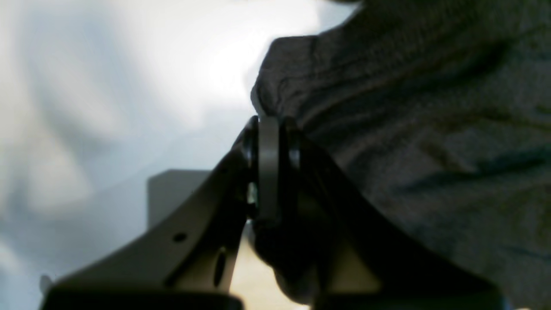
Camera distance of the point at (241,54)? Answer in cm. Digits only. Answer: 12.3
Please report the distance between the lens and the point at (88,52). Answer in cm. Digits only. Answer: 10.9
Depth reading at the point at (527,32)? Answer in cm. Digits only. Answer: 13.4
